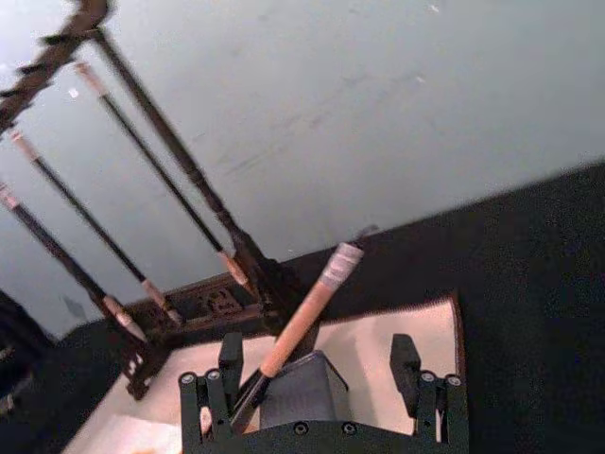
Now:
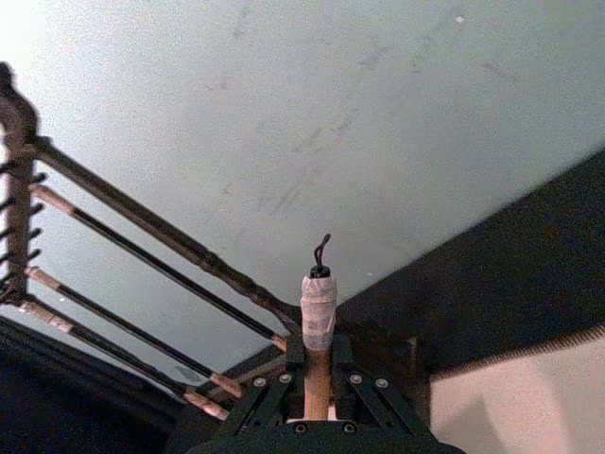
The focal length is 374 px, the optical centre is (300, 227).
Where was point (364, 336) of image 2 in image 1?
[284, 276]
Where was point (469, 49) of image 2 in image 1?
[419, 101]
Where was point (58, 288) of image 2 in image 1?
[34, 160]
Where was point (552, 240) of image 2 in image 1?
[429, 249]
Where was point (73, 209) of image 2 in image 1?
[103, 94]
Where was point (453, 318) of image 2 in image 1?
[348, 288]
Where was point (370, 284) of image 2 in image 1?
[287, 258]
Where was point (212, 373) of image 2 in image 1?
[144, 279]
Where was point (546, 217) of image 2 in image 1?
[431, 234]
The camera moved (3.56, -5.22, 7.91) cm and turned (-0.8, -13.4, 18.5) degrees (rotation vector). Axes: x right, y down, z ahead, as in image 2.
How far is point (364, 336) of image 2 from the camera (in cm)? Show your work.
In image 1: (284, 276)
Lens distortion: small
Corrected for the turn = (284, 276) rotated by (0.8, 13.4, -18.5) degrees = (387, 260)
Disparity in y = 260 - 336 = -76 px
Pixels from centre = 260 - 227 = 33 px
Depth = (focal length * move down - pixels from centre * move ahead) / disparity = (374 * (-5.22) - 33 * 7.91) / (-76) = (-1952.28 - 261.03) / (-76) = -2213.31 / (-76) = 29.1 cm
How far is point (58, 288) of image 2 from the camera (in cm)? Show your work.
In image 1: (34, 160)
Lens distortion: small
Corrected for the turn = (34, 160) rotated by (0.8, 13.4, -18.5) degrees = (140, 228)
Disparity in x = 140 - 58 = 82 px
Pixels from centre = 140 - 300 = -160 px
Depth = (focal length * move right - pixels from centre * move ahead) / disparity = (374 * 3.56 - (-160) * 7.91) / 82 = (1331.44 - (-1265.6)) / 82 = 2597.04 / 82 = 31.7 cm
